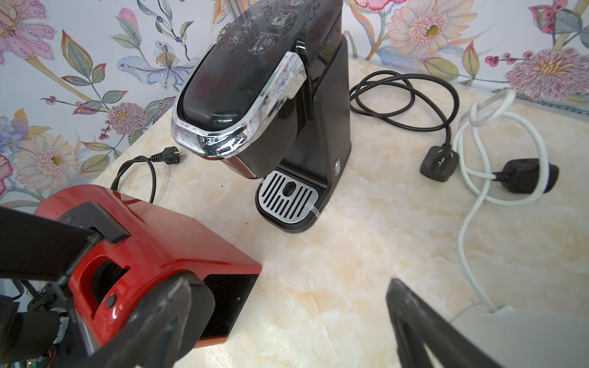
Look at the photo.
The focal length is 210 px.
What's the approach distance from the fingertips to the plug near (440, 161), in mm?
About 218mm.
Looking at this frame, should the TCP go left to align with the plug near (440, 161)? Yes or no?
No.
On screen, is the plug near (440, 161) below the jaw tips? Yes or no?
No.
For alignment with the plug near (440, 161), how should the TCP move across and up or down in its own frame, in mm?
Right 222mm / down 28mm.
